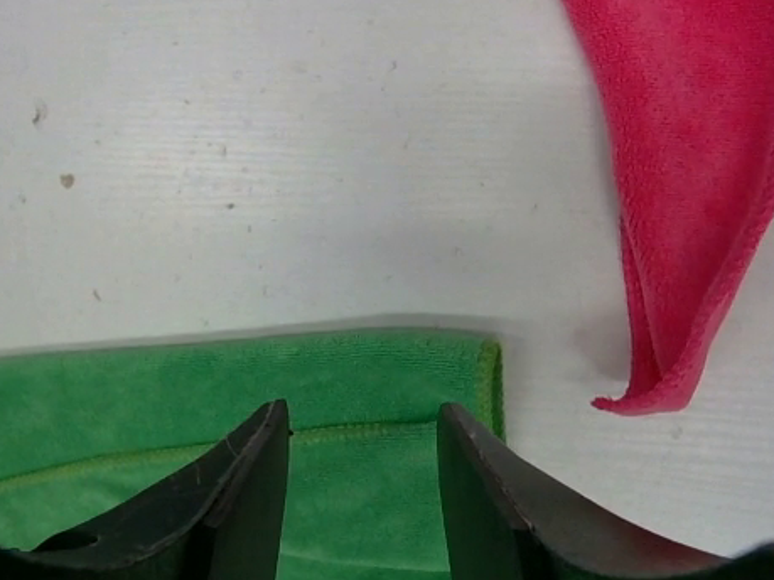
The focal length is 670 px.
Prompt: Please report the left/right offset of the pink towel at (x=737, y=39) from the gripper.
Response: Right: 105 millimeters

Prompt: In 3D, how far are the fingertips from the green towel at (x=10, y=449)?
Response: 227 millimeters

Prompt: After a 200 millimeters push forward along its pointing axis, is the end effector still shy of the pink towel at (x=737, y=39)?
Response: No

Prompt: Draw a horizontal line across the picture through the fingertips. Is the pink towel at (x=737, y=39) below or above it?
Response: Above

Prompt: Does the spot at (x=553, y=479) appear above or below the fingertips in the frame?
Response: Below

